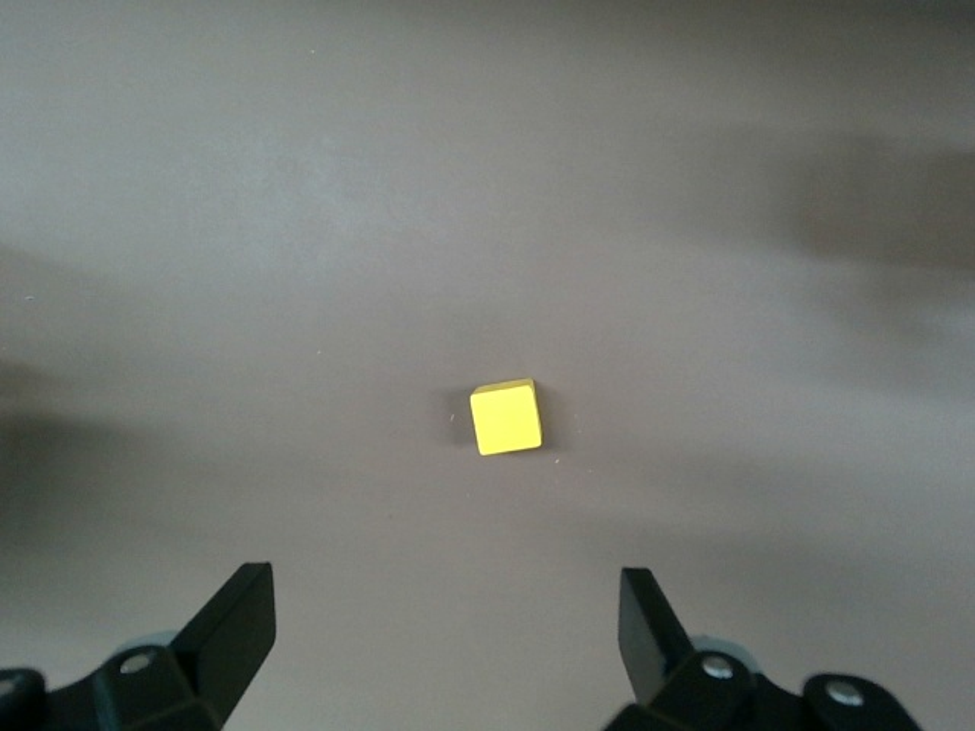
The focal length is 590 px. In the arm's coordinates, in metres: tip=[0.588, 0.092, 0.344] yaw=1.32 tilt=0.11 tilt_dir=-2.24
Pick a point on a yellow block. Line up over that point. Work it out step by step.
Yellow block: at (503, 407)
Going straight down, the gripper lands at: (511, 415)
Error right in the image ~ -0.006 m
Error up in the image ~ 0.006 m
Image right, in the arm's axes = (cos(yaw), sin(yaw)) = (cos(1.32), sin(1.32)) = (0.248, 0.969)
Image up, in the arm's axes = (-sin(yaw), cos(yaw)) = (-0.969, 0.248)
Move = error right * image right + error up * image up = -0.006 * (0.248, 0.969) + 0.006 * (-0.969, 0.248) = (-0.007, -0.004) m
Goal = tip + move = (0.588, 0.092) + (-0.007, -0.004) = (0.581, 0.088) m
Distance to move = sqrt((-0.007)**2 + (-0.004)**2) = 0.008 m
Already lined up (within 0.02 m)? 0.008 < 0.02, so yes
